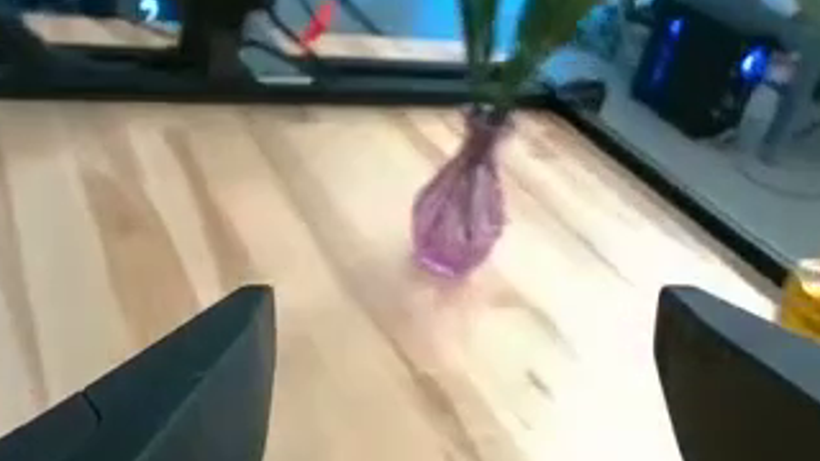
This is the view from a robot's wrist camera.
[INFO] fingertip-to-pink-purple vase at (459, 216) distance: 43.4 cm
